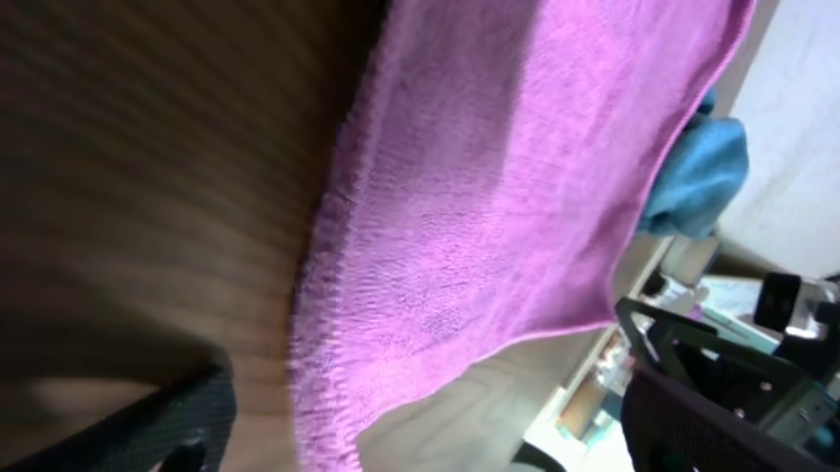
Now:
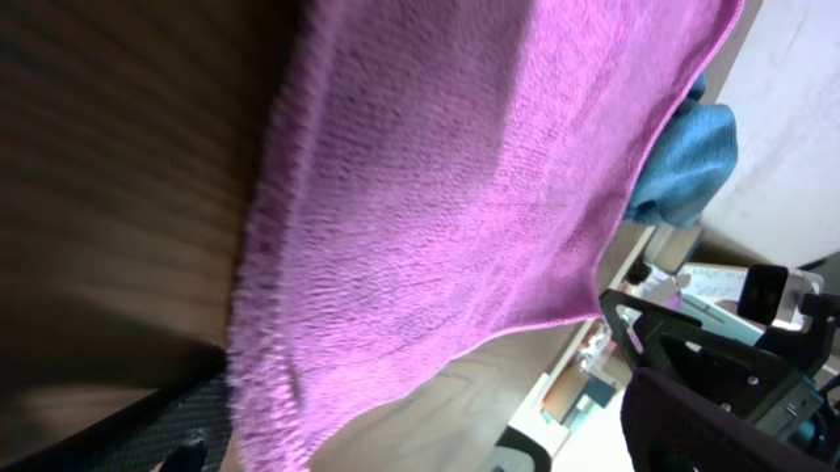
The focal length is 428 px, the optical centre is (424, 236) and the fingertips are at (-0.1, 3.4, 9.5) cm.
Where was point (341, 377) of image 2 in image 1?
[378, 371]
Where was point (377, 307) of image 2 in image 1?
[411, 306]
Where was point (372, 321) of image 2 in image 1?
[406, 319]
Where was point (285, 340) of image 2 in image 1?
[341, 327]
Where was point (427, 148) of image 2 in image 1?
[458, 164]
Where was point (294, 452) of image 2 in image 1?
[344, 430]
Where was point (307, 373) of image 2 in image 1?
[349, 364]
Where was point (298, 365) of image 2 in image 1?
[340, 355]
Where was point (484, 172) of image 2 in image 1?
[506, 184]
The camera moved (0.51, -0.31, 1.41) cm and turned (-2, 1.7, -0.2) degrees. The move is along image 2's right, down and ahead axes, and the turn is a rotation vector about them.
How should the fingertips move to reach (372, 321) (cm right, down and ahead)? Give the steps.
Same point in image 1: (406, 319)
Lens distortion: small
Without the rotation = (406, 319) rotated by (2, -1.7, 0.2) degrees = (393, 304)
Shift in x = 393 - 372 = 21 px
Pixels from centre = 393 - 424 = -31 px
Depth = (focal length · move right - pixels from centre · move ahead) / shift = (428 · 0.51 - (-31) · 1.41) / 21 = (218.28 - (-43.71)) / 21 = 261.99 / 21 = 12.5 cm
Right of the camera = (x - centre x) · depth / focal length = (372 - 424) · 12.5 / 428 = -1.5 cm
Down from the camera = (y - centre y) · depth / focal length = (321 - 236) · 12.5 / 428 = 2.5 cm
From the fingertips = (right, down, depth) - fingertips = (-1.5, 2.5, 12.5) - (-0.1, 3.4, 9.5) = (-1.4, -0.9, 3.0) cm
If I closed now, would that point be between the fingertips? no
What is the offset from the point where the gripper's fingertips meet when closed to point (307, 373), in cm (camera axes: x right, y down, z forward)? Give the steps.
Same point in image 1: (349, 364)
Lens distortion: small
Without the rotation = (349, 364) rotated by (2, -1.7, 0.2) degrees = (336, 348)
Shift in x = 336 - 307 = 29 px
Pixels from centre = 336 - 424 = -88 px
Depth = (focal length · move right - pixels from centre · move ahead) / shift = (428 · 0.51 - (-88) · 1.41) / 29 = (218.28 - (-124.08)) / 29 = 342.36 / 29 = 11.8 cm
Right of the camera = (x - centre x) · depth / focal length = (307 - 424) · 11.8 / 428 = -3.2 cm
Down from the camera = (y - centre y) · depth / focal length = (373 - 236) · 11.8 / 428 = 3.8 cm
From the fingertips = (right, down, depth) - fingertips = (-3.2, 3.8, 11.8) - (-0.1, 3.4, 9.5) = (-3.1, 0.4, 2.3) cm
If I closed now, would that point be between the fingertips? no
